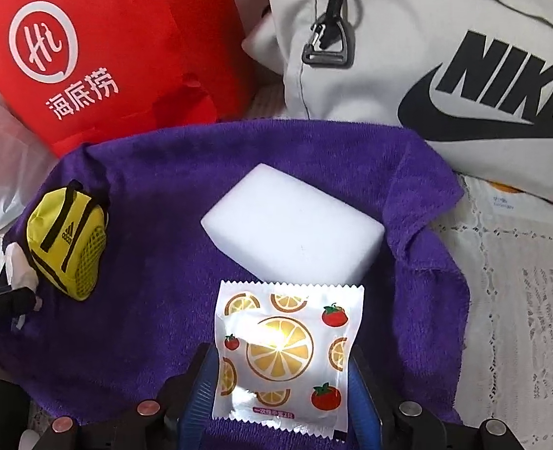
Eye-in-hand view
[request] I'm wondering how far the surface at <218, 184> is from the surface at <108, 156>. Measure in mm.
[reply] 121mm.
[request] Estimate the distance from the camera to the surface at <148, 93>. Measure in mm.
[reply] 201mm.
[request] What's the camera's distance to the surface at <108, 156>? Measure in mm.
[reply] 238mm.
